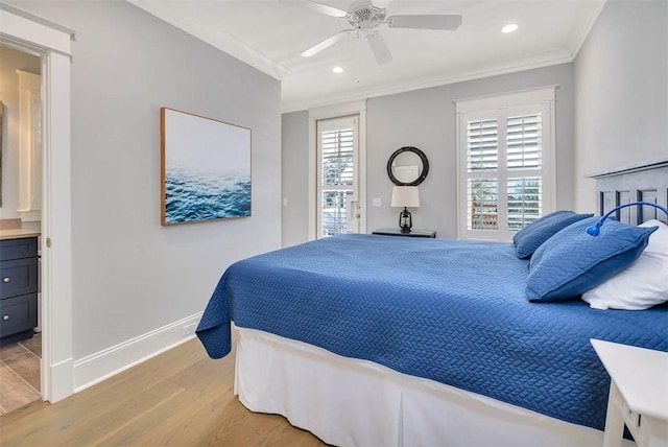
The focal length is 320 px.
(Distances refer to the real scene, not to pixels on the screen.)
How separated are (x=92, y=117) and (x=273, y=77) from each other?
2.04m

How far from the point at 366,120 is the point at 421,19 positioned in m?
2.36

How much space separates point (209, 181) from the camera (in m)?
2.85

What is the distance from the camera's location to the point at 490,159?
3.74 m

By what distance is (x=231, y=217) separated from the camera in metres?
3.11

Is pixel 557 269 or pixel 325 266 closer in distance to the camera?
pixel 557 269

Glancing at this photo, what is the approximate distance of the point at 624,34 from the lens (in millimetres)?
2057

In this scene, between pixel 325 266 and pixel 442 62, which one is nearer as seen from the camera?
pixel 325 266

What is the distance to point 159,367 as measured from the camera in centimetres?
231

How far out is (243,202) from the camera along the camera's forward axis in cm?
324

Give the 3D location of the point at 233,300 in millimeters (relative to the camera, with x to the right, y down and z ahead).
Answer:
(-555, 423, 1772)

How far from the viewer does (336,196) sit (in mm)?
4840

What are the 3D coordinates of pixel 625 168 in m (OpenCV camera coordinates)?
(1.58, -0.30, 1.74)

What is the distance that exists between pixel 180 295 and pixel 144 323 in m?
0.34

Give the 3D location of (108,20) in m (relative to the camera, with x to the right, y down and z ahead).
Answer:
(-1.51, -1.36, 2.15)

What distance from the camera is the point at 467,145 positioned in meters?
3.85

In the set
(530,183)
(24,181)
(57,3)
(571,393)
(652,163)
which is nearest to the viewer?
(571,393)

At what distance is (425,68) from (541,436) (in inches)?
144

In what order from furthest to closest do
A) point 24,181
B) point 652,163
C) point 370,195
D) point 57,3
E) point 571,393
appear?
point 370,195 > point 24,181 > point 57,3 > point 652,163 > point 571,393

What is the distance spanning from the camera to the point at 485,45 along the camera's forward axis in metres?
3.19

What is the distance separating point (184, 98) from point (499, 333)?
279cm

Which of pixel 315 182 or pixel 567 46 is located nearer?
pixel 567 46

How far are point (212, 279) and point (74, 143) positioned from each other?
151 centimetres
